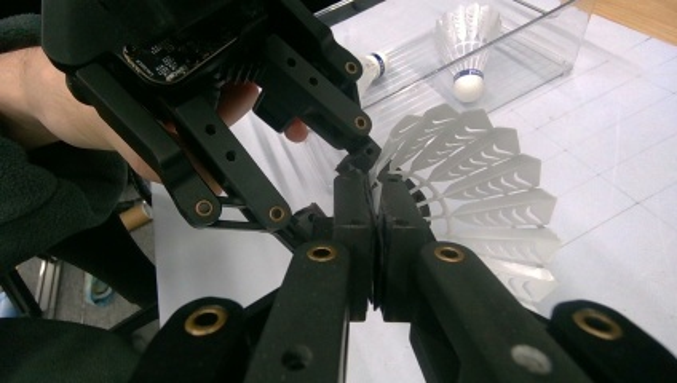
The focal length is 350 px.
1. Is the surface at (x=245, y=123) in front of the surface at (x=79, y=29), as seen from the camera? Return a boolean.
False
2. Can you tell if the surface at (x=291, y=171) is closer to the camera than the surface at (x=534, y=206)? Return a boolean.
False
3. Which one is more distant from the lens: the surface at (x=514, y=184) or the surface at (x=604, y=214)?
surface at (x=604, y=214)
